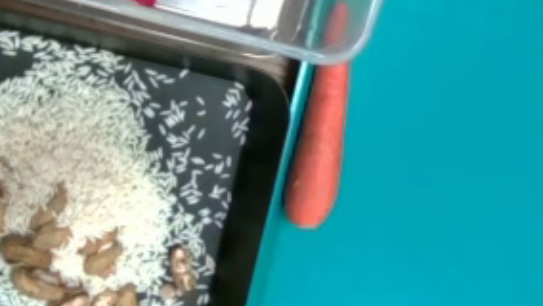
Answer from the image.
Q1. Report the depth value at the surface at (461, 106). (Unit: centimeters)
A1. 39.8 cm

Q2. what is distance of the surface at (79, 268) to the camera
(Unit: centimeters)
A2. 33.8 cm

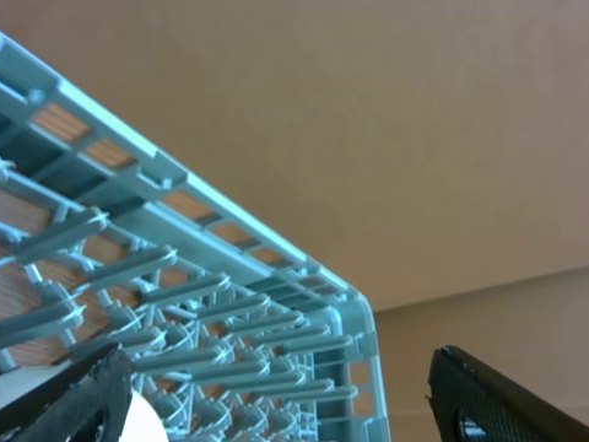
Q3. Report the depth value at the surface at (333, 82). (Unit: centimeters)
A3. 31.1 cm

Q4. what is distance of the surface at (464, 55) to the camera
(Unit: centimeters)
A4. 29.6 cm

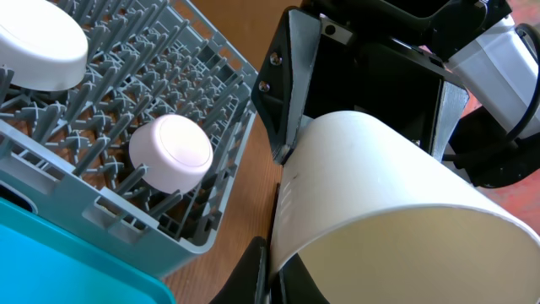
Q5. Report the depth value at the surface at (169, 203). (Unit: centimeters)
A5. 34.6 cm

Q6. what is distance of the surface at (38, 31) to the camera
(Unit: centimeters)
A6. 29.9 cm

